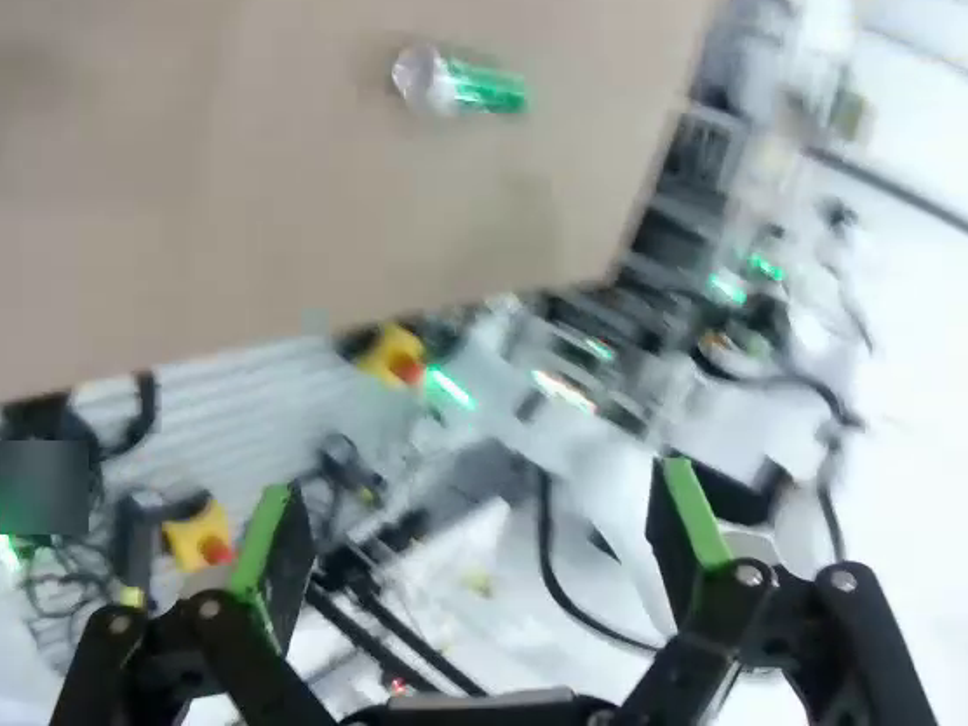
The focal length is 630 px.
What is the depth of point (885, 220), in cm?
315.6
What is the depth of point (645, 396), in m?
2.751
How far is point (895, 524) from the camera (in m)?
3.260
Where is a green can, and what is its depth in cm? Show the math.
Location: (458, 84)
Edge pixels: (449, 116), (468, 61)
Size in pixels = √((468 − 449)² + (116 − 61)²) = 58 px
Real size ≈ 4.8 cm
Distance = focal length × real size ÷ size in pixels = 630 × 4.8 ÷ 58 = 52.1 cm
